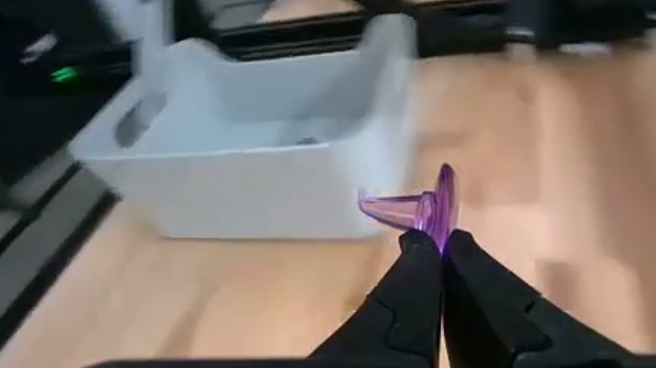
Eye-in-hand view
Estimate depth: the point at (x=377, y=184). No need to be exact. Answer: ~27cm
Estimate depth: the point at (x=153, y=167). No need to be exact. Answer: ~29cm
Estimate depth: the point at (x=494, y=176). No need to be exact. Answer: ~30cm
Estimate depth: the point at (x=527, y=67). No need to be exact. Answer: ~37cm
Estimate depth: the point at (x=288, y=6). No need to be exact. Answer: ~60cm
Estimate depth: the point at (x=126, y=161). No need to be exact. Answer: ~29cm
